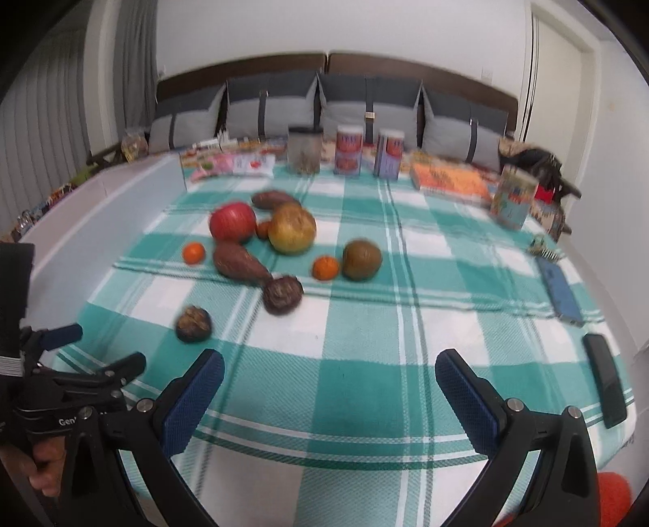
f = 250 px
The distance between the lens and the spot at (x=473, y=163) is 1.141 m.
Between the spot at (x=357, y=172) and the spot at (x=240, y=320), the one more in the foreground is the spot at (x=240, y=320).
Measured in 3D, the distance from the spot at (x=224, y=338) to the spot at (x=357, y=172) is 0.486 m.
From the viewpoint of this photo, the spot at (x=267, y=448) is 0.155 m away.
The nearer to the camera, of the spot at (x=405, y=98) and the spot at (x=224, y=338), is the spot at (x=224, y=338).
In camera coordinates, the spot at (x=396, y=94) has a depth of 1.049 m.
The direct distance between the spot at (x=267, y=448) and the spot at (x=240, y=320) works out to 0.134 m.
